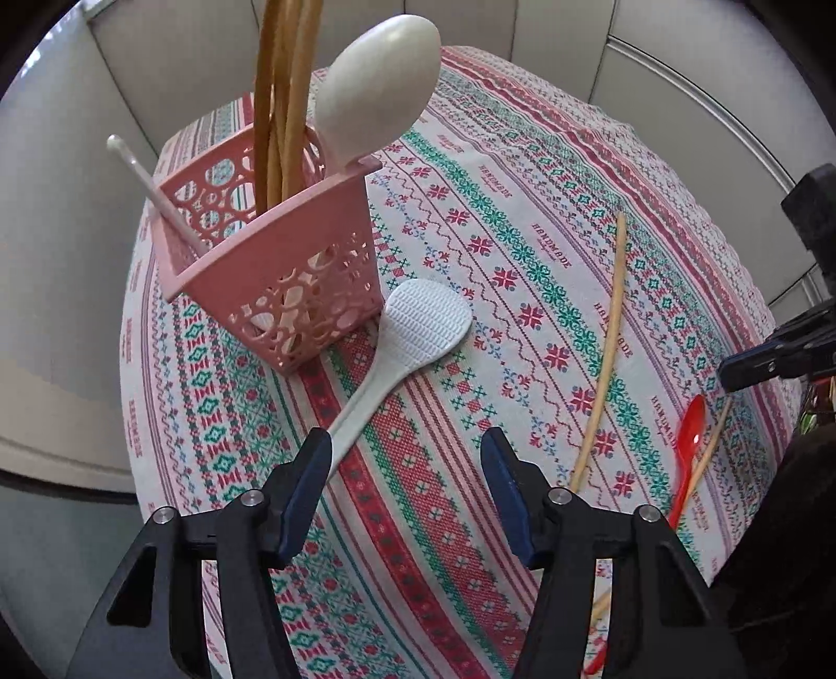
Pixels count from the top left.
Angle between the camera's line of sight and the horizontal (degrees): 66
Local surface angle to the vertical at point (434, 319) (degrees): 82
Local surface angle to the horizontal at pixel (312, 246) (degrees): 79
